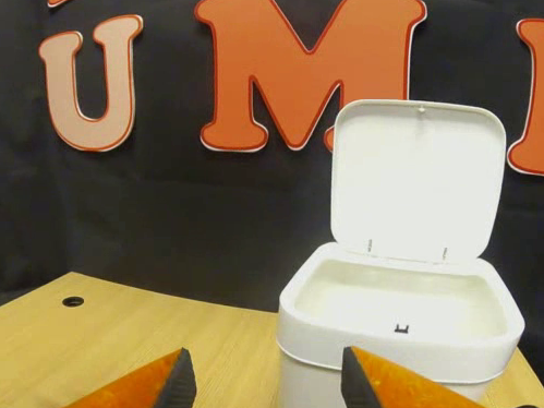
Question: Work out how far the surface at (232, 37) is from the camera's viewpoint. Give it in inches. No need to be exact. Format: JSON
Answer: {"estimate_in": 19}

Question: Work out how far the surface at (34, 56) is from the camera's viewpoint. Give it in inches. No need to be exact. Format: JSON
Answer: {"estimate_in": 23}

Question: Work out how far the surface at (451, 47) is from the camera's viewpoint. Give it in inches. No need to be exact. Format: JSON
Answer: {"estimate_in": 16}

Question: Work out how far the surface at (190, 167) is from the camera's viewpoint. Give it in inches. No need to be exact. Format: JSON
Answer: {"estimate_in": 23}

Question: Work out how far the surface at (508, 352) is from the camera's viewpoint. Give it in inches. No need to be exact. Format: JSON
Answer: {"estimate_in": 7}

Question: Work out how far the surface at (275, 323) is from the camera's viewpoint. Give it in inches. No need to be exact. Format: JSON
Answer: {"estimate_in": 26}

